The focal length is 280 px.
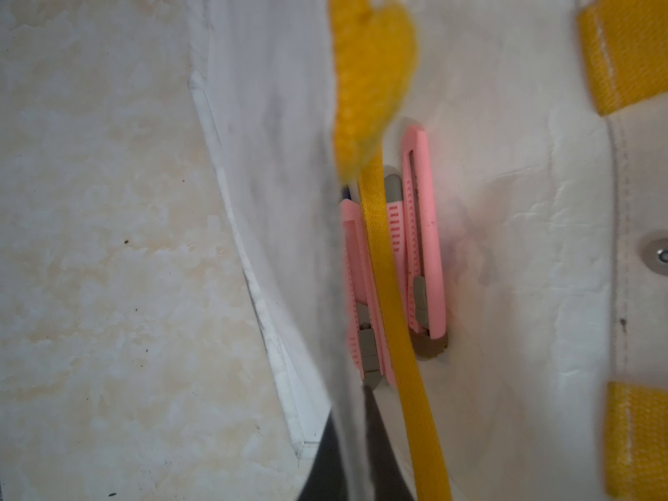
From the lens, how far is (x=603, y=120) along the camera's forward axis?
0.10 meters

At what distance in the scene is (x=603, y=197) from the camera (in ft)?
0.35

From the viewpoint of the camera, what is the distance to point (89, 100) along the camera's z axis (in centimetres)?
29.1

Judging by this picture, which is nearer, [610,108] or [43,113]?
[610,108]

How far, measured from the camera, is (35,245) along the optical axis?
0.30m

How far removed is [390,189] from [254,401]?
0.23 metres

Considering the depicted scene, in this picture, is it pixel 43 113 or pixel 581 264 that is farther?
pixel 43 113

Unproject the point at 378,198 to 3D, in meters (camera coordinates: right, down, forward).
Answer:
(0.028, -0.030, 0.171)

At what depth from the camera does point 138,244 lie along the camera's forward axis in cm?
28.9

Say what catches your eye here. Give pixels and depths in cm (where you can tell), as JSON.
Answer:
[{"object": "pink plastic snap-off knives", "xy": [429, 225], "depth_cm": 16.6}, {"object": "off-white canvas pouch", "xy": [522, 216]}, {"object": "yellow webbing handle", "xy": [382, 261], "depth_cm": 17.0}]

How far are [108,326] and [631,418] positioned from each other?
0.39m

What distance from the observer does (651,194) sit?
9.4 cm

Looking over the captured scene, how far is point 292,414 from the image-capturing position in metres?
0.28

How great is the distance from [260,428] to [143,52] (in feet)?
1.17

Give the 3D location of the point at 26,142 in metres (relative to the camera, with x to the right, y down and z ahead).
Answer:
(-0.301, -0.100, 0.300)

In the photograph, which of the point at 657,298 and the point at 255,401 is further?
the point at 255,401

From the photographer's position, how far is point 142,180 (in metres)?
0.29

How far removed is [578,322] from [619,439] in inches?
1.73
